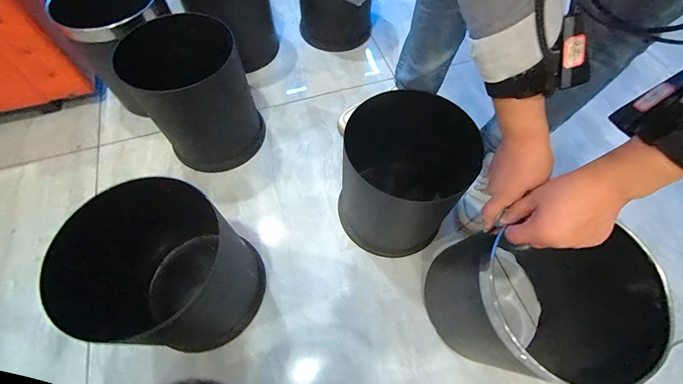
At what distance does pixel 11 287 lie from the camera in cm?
61.4

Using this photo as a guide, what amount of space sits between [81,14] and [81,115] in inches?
10.17

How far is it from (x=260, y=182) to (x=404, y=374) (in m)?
0.493

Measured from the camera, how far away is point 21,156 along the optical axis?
0.753 meters

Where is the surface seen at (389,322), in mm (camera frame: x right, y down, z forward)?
(90, 247, 584)

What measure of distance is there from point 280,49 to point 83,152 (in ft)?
1.943

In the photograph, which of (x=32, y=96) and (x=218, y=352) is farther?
(x=32, y=96)

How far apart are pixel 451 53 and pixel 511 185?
35.4 centimetres

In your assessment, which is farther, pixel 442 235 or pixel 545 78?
pixel 442 235

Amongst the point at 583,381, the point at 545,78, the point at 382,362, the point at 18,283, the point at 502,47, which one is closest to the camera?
the point at 502,47

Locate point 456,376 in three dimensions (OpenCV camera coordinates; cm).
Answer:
(20.4, 32.7, 54.5)

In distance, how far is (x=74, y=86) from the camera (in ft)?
2.552

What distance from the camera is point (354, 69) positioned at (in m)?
0.909

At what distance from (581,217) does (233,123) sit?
68.0 cm

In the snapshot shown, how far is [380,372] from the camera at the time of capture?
54.6 cm

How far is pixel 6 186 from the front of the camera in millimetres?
711

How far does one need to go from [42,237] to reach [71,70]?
1.338 feet

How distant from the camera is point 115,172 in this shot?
728mm

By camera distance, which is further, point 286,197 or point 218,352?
point 286,197

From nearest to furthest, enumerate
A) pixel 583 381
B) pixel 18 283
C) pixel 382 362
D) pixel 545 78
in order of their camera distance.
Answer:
1. pixel 545 78
2. pixel 583 381
3. pixel 382 362
4. pixel 18 283

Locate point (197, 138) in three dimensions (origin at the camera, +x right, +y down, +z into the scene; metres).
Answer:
(-0.333, -0.124, 0.713)

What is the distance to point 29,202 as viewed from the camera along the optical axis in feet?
2.273

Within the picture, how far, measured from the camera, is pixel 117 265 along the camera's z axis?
51.8cm
